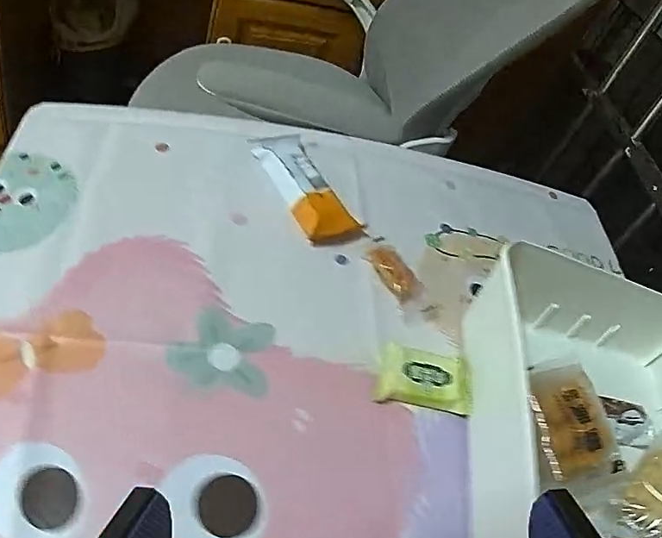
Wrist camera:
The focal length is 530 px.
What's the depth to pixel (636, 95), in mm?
Maybe 689 mm.
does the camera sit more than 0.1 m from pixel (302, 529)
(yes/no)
yes
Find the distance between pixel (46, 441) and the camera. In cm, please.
It's about 28.9 cm away.
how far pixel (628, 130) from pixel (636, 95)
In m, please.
Best guess: 0.061 m.
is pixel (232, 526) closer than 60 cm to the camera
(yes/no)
yes
